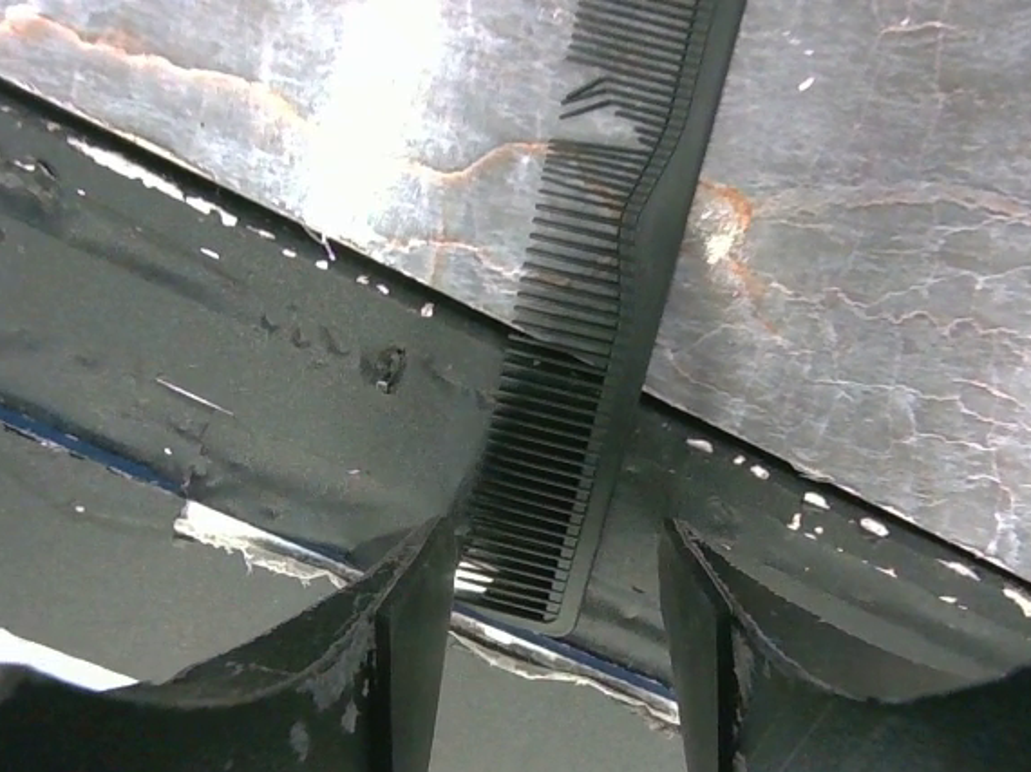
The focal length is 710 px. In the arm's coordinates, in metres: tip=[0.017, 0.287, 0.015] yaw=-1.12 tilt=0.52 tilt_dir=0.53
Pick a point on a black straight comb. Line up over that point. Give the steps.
Black straight comb: at (612, 208)
Going straight down, the gripper lands at: (558, 520)
Error right in the picture ≈ 0.010 m
Error up in the picture ≈ 0.065 m
Picture right, in the arm's axes = (cos(yaw), sin(yaw)) = (cos(-1.12), sin(-1.12)) = (0.436, -0.900)
Picture up, in the arm's axes = (-sin(yaw), cos(yaw)) = (0.900, 0.436)
Move = error right × picture right + error up × picture up = 0.010 × (0.436, -0.900) + 0.065 × (0.900, 0.436) = (0.063, 0.019) m
Target = tip + move = (0.017, 0.287) + (0.063, 0.019) = (0.080, 0.306) m
Distance to move = √(0.063² + 0.019²) = 0.066 m
Lined up to begin with (within 0.02 m)? 0.066 ≥ 0.02, so no
